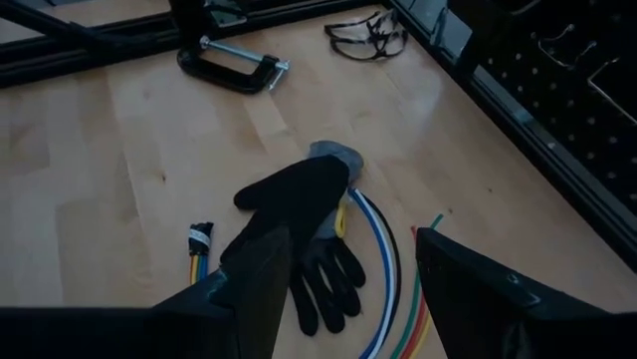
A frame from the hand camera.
1. How much is the distance from the spot at pixel (311, 346) to the black glove at (298, 208)?
About 14.2 centimetres.
2. How much further away from here is the spot at pixel (471, 214) than the spot at pixel (406, 306)?
About 6.6 centimetres.
3. Range to the black glove at (298, 208)?
About 36.4 centimetres.
